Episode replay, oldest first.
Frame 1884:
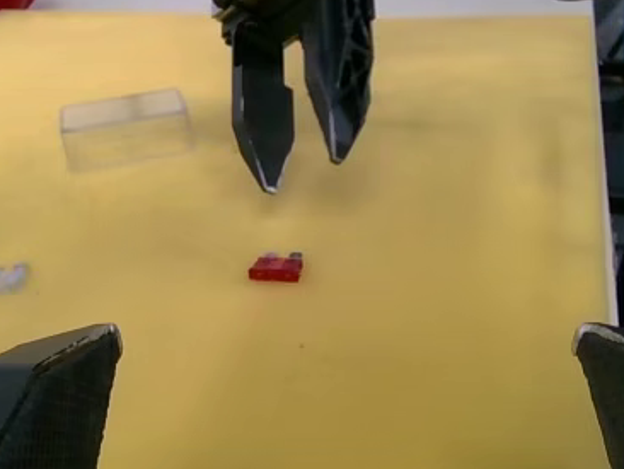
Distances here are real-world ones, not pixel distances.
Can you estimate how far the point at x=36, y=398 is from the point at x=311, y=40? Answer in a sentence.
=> The Euclidean distance from the point at x=311, y=40 to the point at x=36, y=398 measures 228 millimeters.
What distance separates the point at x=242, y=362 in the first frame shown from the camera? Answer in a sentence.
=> As far as I can tell, the point at x=242, y=362 in the first frame shown is 209 millimeters from the camera.
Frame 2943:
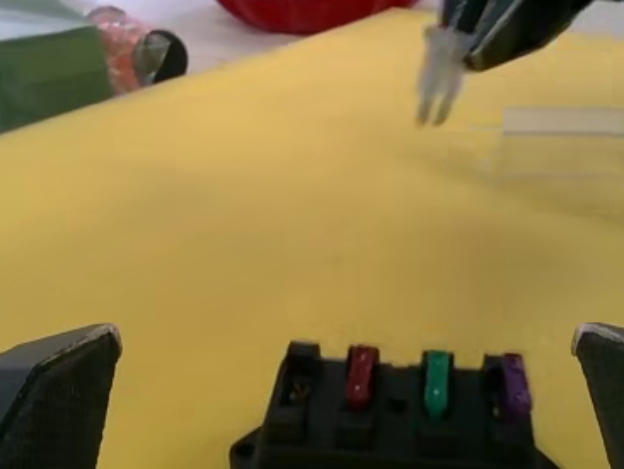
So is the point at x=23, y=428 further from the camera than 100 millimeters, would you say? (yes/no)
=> No
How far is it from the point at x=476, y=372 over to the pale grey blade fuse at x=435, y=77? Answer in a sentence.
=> A string stretched from the point at x=476, y=372 to the pale grey blade fuse at x=435, y=77 would measure 69 millimeters.
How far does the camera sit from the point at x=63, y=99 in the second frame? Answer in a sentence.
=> In camera coordinates, the point at x=63, y=99 in the second frame has a depth of 474 millimeters.
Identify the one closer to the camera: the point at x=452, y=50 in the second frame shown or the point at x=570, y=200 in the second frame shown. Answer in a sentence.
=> The point at x=452, y=50 in the second frame shown and the point at x=570, y=200 in the second frame shown differ in depth, and the closer of them is the point at x=452, y=50 in the second frame shown.
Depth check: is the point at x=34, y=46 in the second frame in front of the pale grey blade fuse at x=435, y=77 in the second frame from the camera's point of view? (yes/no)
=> No
